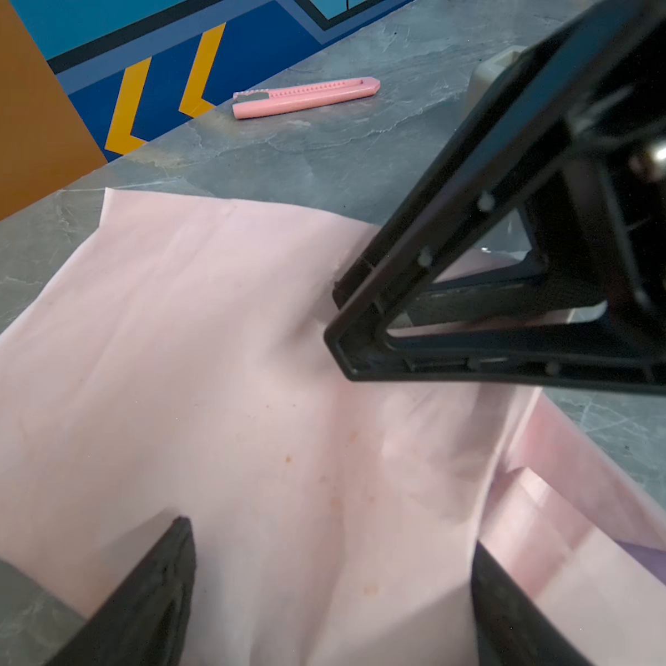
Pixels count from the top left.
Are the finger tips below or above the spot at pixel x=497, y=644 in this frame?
above

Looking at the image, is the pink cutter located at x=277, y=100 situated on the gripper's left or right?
left

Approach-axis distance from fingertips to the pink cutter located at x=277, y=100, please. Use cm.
34.5

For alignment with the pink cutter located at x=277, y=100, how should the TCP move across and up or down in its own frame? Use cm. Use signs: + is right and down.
(-3.3, -10.8)

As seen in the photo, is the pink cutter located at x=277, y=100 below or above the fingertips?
above

